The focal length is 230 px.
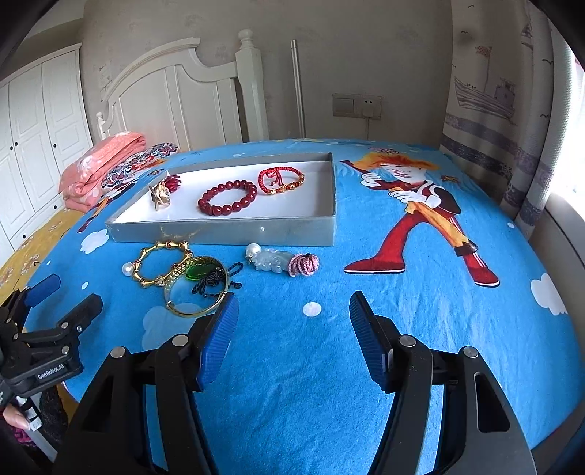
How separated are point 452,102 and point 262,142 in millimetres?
493

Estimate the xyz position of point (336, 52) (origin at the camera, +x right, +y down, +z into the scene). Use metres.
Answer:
(0.146, -0.650, 0.563)

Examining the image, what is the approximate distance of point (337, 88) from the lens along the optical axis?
65.1 centimetres

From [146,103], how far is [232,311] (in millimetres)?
1376

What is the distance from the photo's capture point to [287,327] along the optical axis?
0.14m

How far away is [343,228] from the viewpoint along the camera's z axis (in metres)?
0.22

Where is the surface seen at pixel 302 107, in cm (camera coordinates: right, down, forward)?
(2.7, -45.4, 67.1)

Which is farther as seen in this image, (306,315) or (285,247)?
(285,247)

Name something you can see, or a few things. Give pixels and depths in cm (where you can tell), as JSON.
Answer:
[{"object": "gold bangle", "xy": [199, 288]}, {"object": "curtain", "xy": [512, 109]}, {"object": "red cord bracelet", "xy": [281, 180]}, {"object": "clear jade pendant", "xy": [270, 259]}, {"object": "dark red bead bracelet", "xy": [227, 199]}, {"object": "shallow grey tray", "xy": [227, 232], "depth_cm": 20.1}]

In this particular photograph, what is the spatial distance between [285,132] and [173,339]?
2.906 feet

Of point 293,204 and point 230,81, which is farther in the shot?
point 230,81

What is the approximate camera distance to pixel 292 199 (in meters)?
0.27

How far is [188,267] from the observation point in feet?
0.61

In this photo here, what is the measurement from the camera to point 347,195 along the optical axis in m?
0.27

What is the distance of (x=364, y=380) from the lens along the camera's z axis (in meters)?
0.11

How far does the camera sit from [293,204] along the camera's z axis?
0.26 meters

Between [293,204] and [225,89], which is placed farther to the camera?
[225,89]

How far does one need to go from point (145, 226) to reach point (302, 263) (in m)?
0.18
